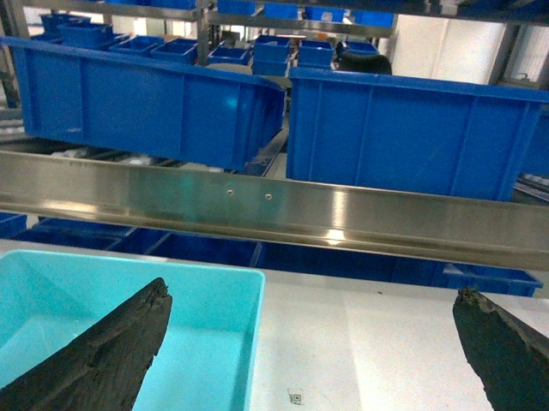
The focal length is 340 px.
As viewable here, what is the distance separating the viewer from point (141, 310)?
83mm

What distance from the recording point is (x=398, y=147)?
476mm

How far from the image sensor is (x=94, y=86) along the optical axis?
2.029 ft

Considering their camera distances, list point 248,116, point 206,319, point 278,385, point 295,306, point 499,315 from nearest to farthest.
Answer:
point 499,315 → point 278,385 → point 206,319 → point 295,306 → point 248,116

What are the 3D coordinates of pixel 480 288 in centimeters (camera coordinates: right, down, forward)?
(62.8, 23.8, 107.2)

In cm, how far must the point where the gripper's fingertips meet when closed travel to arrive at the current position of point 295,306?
42.4

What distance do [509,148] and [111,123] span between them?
2.167 feet

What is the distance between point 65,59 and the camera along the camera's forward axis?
1.984 ft

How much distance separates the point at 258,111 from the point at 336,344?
423 millimetres

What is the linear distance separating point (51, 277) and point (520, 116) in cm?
64.3

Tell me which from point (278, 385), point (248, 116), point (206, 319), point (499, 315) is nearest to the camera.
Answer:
point (499, 315)

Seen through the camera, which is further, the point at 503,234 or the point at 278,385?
the point at 503,234

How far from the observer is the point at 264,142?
73.2 centimetres

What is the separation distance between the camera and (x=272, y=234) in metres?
0.52

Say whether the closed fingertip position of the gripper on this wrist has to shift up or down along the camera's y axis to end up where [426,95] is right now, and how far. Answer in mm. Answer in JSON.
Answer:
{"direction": "up", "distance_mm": 176}

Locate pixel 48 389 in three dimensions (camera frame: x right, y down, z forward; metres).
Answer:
(-0.041, 0.031, 0.060)

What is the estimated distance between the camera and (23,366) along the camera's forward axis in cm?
38.5

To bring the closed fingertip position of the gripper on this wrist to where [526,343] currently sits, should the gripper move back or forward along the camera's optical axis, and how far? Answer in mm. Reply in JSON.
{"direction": "back", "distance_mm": 26}

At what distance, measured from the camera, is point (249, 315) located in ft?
1.44

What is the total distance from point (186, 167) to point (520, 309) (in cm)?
62.1

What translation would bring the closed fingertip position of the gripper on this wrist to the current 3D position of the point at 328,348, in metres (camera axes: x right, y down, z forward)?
(0.052, 0.154, 0.341)

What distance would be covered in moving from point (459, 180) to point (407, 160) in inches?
3.25

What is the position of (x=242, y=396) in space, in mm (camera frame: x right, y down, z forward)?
(-42, 201, 374)

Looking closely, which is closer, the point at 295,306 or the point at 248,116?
the point at 295,306

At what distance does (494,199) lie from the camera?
49.5 centimetres

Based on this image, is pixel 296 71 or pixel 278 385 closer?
pixel 278 385
